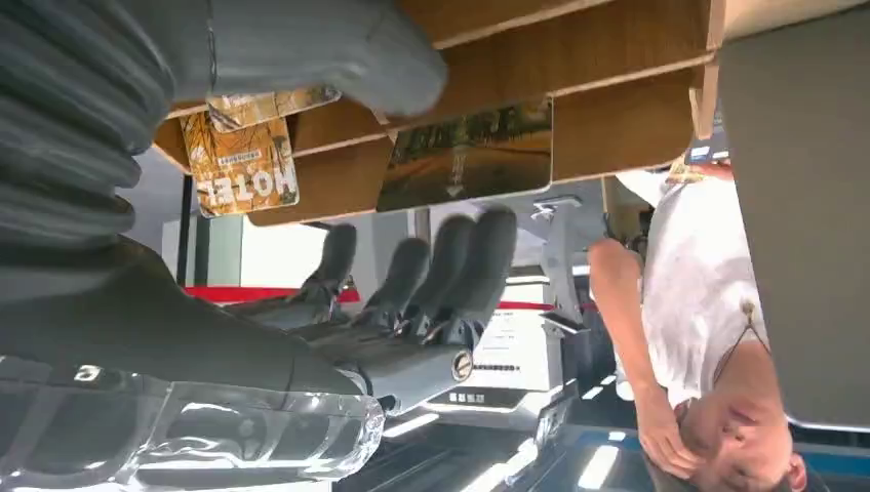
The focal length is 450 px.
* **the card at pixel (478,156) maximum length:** 5.5 cm
